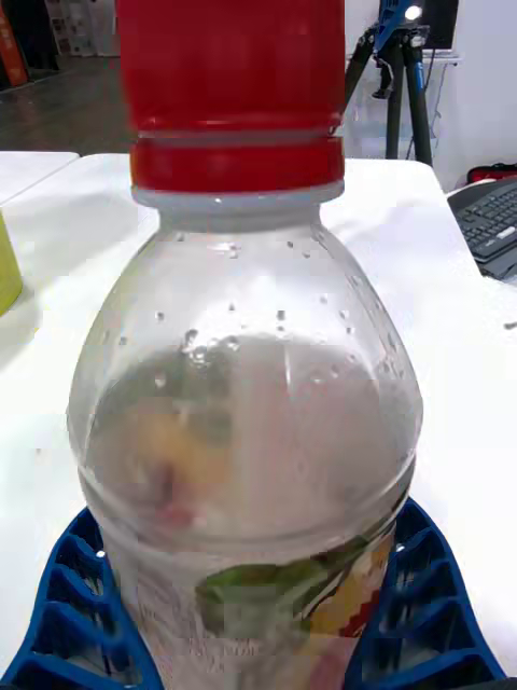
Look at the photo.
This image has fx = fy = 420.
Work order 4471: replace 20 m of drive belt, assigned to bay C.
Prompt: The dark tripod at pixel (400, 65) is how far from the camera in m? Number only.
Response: 1.06

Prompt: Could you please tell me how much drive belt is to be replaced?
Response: 20 m

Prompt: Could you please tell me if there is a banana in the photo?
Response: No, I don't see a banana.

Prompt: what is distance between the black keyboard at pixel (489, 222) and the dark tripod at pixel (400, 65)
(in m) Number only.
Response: 0.54

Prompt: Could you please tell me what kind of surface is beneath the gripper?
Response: It is a smooth white tabletop.

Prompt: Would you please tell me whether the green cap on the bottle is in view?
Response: A cap is in view, but it's red, not green.

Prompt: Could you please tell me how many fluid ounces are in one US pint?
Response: 16 US fluid ounces

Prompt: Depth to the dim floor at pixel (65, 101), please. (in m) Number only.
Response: 4.13

